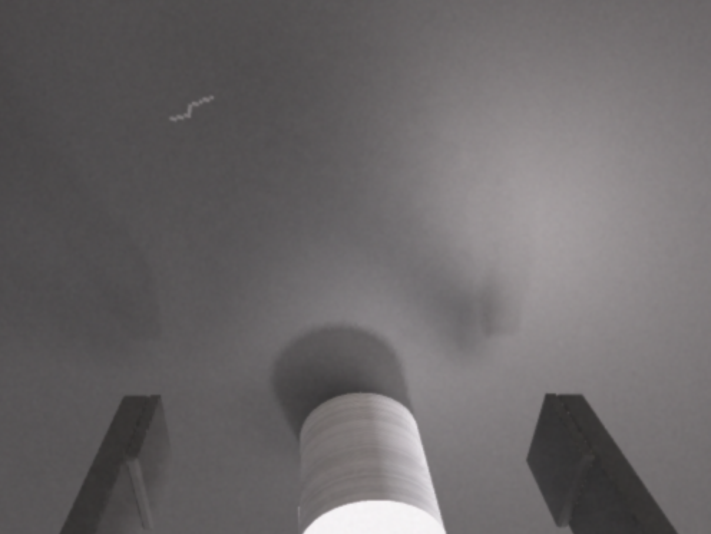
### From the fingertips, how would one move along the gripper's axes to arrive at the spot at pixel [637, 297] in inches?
right 2.5 inches, then up 0.6 inches, then forward 0.9 inches

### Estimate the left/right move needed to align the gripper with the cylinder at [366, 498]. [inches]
right 0.1 inches

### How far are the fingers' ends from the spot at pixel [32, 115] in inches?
3.3 inches

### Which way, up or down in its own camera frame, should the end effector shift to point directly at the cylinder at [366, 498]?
down

